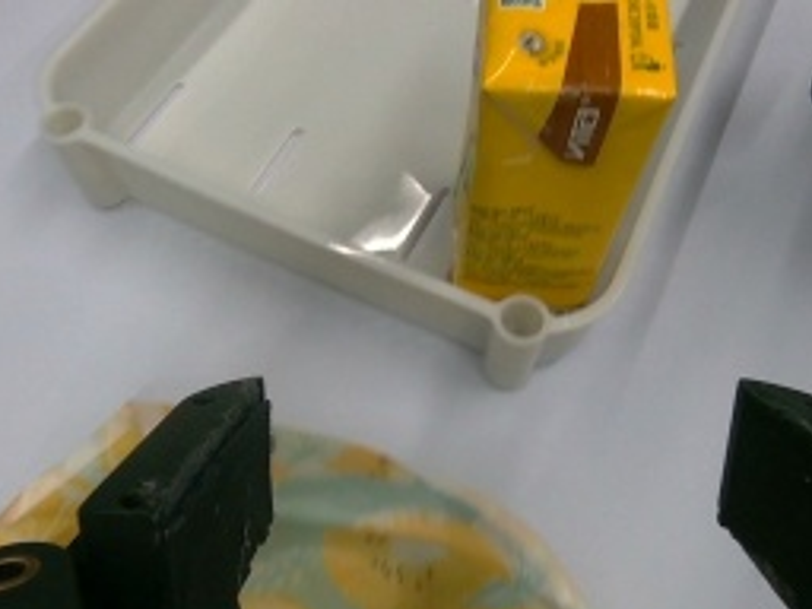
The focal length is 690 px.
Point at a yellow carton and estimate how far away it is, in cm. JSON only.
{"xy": [575, 71], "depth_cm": 14.8}
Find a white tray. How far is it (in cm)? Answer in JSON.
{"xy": [261, 115], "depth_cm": 27.6}
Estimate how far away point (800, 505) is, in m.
0.083
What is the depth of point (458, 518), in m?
0.158
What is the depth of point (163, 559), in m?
0.066
